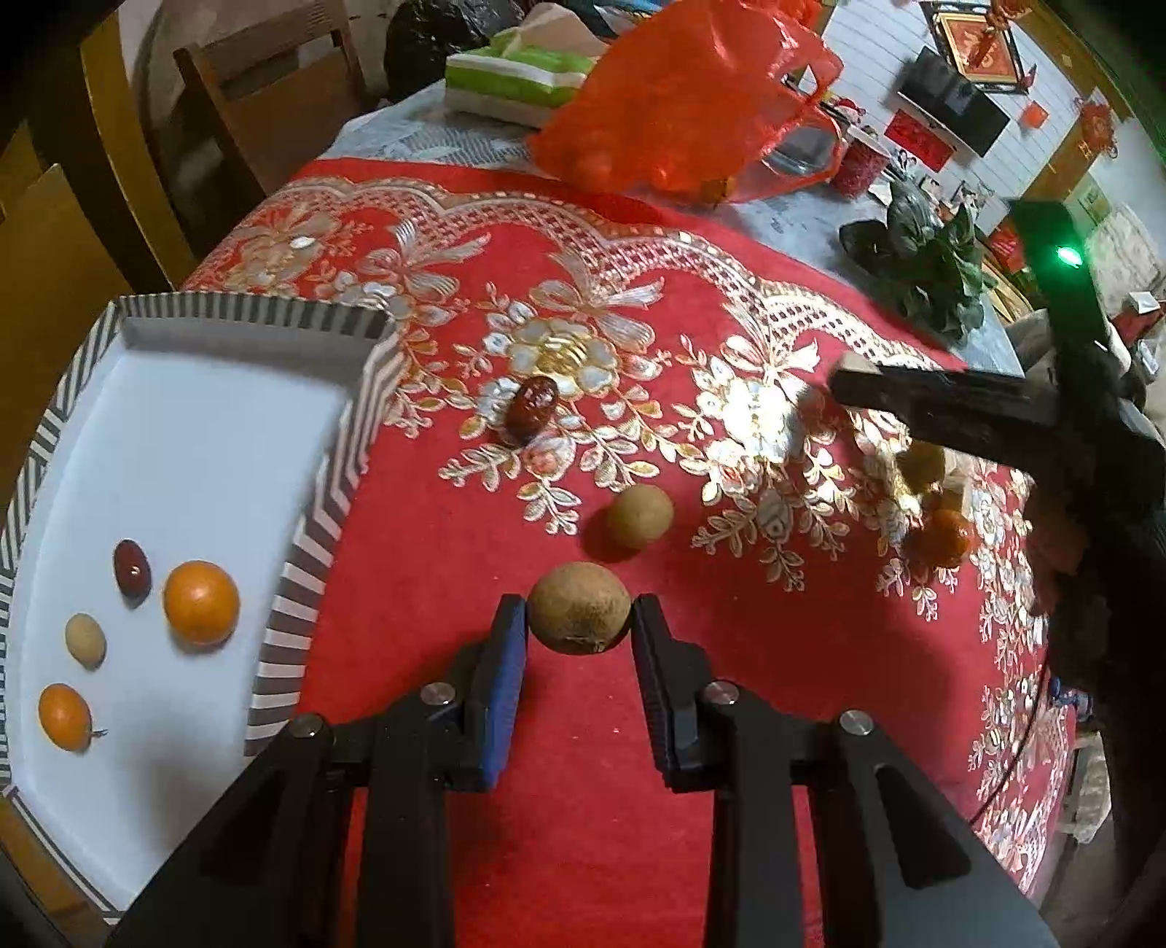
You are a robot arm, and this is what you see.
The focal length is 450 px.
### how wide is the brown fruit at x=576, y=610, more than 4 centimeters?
No.

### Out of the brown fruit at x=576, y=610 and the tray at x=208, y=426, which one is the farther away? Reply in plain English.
Between the brown fruit at x=576, y=610 and the tray at x=208, y=426, the object deeper in the scene is the tray.

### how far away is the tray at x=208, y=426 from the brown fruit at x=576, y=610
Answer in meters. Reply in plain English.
The Euclidean distance from the brown fruit at x=576, y=610 to the tray at x=208, y=426 measures 0.197 meters.

